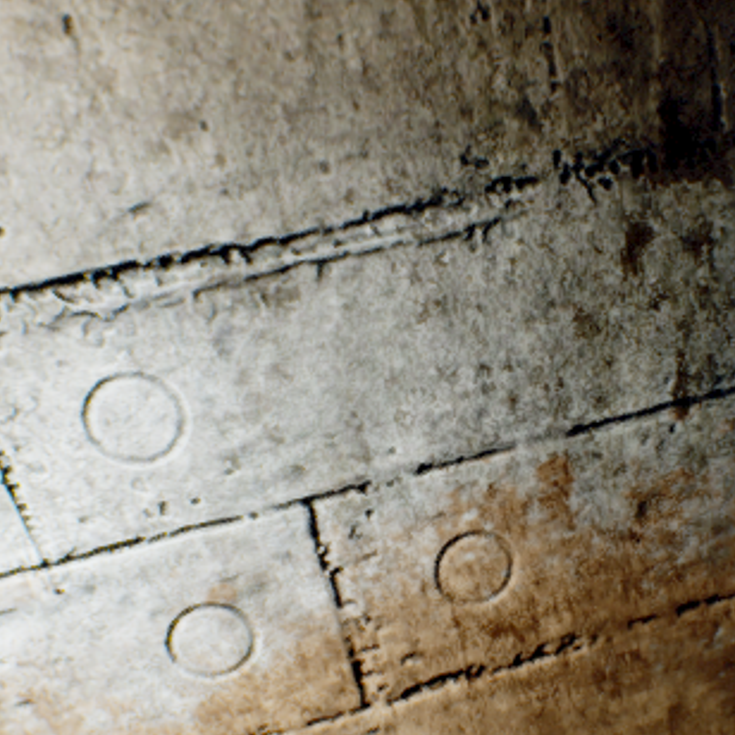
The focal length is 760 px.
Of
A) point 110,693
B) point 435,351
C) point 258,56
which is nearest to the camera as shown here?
point 258,56

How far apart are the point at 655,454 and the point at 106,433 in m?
0.72

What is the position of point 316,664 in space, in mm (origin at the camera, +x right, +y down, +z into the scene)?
(-68, 425, 1086)

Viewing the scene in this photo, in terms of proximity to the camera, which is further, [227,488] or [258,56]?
[227,488]

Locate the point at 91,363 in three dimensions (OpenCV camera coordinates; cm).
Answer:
(-32, 0, 98)

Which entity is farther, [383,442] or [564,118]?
[383,442]

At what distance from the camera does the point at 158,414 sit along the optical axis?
995 mm

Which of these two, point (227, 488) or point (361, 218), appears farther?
point (227, 488)

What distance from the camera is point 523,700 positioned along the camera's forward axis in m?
1.12

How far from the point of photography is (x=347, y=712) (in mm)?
1106

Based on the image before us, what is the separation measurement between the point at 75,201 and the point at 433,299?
41cm

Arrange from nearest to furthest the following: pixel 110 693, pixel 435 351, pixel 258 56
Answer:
pixel 258 56 < pixel 435 351 < pixel 110 693

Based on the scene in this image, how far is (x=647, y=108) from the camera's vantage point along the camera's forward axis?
3.04 ft

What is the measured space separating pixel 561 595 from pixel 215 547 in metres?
0.49

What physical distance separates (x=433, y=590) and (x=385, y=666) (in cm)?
14

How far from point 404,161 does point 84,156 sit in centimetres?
35

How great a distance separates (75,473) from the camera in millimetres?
1009

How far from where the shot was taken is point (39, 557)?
3.39 feet

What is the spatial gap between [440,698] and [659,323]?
25.1 inches

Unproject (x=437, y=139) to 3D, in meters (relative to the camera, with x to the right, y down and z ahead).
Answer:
(0.09, -0.27, 0.93)

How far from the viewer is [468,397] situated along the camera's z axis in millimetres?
1003

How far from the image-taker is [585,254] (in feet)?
3.17

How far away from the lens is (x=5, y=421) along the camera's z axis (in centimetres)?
99
